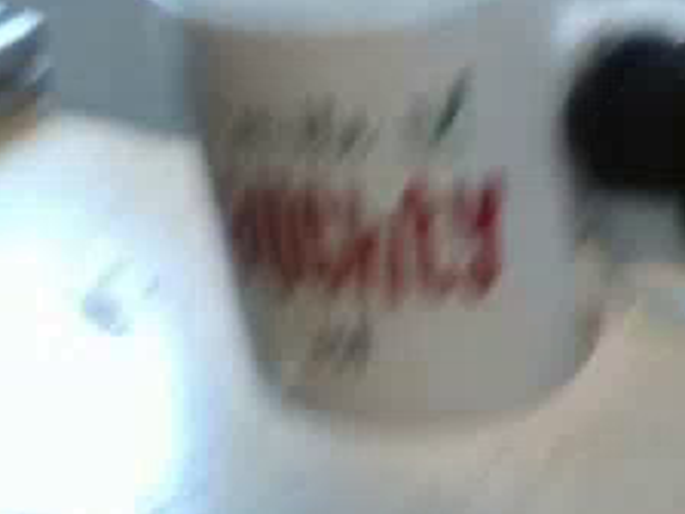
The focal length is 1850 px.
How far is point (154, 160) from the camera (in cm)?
70.6
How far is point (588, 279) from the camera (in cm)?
37.9
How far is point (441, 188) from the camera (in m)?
0.344
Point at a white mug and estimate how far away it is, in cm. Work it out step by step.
Location: (365, 99)
Edges: (206, 151), (560, 132)
Size in the image = √((560 − 206)² + (151 − 132)²) = 355 px
Physical size ≈ 6.7 cm
Distance from the camera = focal length × physical size / size in the image = 1850 × 6.7 / 355 = 34.9 cm
